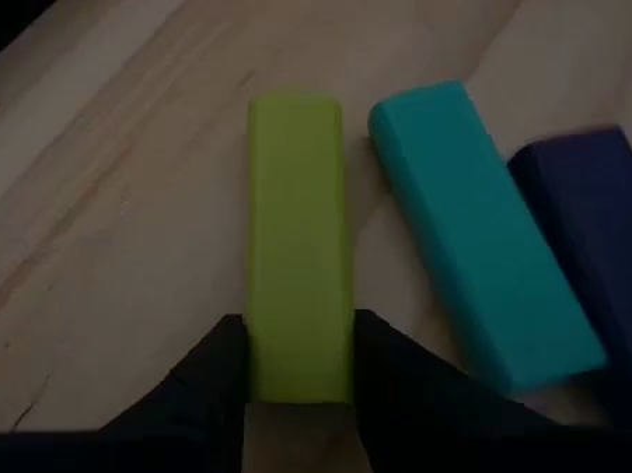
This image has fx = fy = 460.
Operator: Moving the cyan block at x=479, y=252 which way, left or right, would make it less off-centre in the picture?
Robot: left
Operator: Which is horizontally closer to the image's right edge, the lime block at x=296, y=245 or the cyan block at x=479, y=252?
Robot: the cyan block
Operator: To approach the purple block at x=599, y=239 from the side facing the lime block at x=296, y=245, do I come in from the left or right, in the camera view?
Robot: left
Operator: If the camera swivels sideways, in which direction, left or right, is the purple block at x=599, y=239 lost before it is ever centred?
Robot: left
